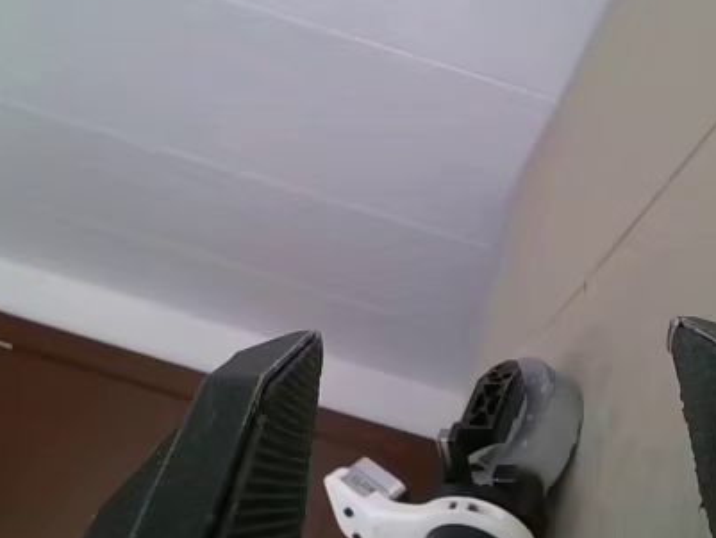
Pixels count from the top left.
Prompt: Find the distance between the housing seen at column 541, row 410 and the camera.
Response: The distance from the camera to the housing seen at column 541, row 410 is 37.4 cm.

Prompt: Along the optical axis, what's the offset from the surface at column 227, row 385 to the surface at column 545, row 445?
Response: Relative to the camera, the surface at column 545, row 445 is deeper than the surface at column 227, row 385 by 28.9 cm.

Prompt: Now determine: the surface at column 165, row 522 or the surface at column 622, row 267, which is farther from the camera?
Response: Between the surface at column 622, row 267 and the surface at column 165, row 522, the one that lies farther from the camera is the surface at column 622, row 267.

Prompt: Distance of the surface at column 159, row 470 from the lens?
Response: The z-distance from the camera to the surface at column 159, row 470 is 6.9 cm.

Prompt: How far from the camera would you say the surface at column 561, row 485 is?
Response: In camera coordinates, the surface at column 561, row 485 has a depth of 39.9 cm.

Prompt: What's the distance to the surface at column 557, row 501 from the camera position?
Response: The surface at column 557, row 501 appears at a camera distance of 39.9 cm.

